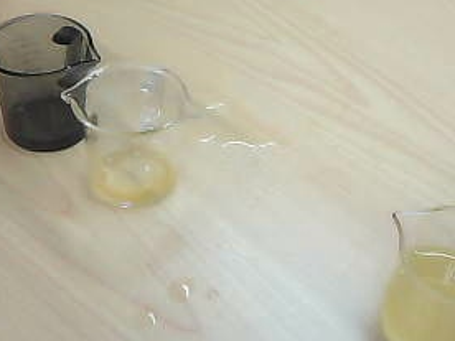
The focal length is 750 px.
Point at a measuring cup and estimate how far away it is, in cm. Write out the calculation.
Position in the image: (37, 55)
Endpoints: (27, 15), (69, 145)
Size in the image = √((69 - 27)² + (145 - 15)²) = 137 px
Physical size ≈ 8.2 cm
Distance = focal length × physical size / size in the image = 750 × 8.2 / 137 = 44.9 cm
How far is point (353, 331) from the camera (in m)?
0.38
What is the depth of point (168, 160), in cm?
45.0
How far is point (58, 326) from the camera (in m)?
0.36
